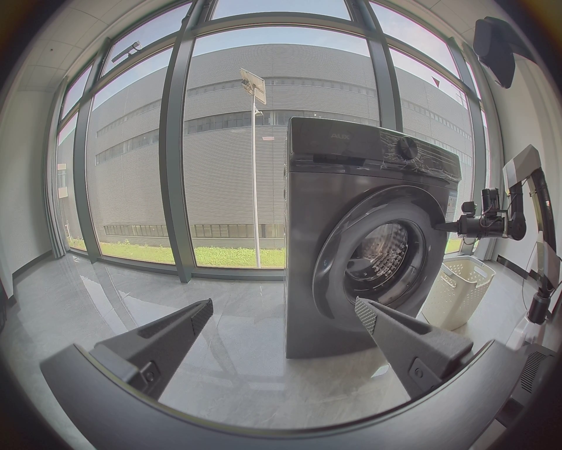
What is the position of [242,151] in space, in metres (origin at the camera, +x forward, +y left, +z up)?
(0.893, 0.242, 0.463)

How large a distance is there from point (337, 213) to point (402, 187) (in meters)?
0.188

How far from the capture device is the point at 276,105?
31.59 inches

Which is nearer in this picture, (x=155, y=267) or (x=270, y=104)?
(x=270, y=104)

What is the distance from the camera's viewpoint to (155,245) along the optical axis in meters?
1.073

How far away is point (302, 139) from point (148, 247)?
59.09 inches

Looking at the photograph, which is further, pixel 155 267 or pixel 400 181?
pixel 155 267

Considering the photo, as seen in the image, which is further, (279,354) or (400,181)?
(279,354)

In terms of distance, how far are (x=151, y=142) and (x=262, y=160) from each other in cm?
86.9

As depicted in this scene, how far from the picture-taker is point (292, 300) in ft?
1.312

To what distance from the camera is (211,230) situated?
3.410 ft

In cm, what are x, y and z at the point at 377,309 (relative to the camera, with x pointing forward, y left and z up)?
(7.1, -5.6, -4.9)

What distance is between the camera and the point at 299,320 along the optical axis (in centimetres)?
42.3

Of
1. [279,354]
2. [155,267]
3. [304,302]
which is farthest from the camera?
[155,267]

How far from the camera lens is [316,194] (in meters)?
0.320

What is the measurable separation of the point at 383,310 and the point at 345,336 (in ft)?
1.871

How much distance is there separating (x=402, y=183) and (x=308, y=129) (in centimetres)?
26.7

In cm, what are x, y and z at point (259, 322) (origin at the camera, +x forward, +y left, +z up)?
(71.1, 11.2, -51.4)

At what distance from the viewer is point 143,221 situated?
1.008m

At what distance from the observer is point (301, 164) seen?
302mm

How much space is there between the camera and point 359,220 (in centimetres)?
33.6

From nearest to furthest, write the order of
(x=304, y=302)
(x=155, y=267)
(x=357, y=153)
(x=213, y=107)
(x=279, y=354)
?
(x=357, y=153), (x=304, y=302), (x=279, y=354), (x=213, y=107), (x=155, y=267)

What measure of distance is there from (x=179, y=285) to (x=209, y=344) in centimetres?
59.2
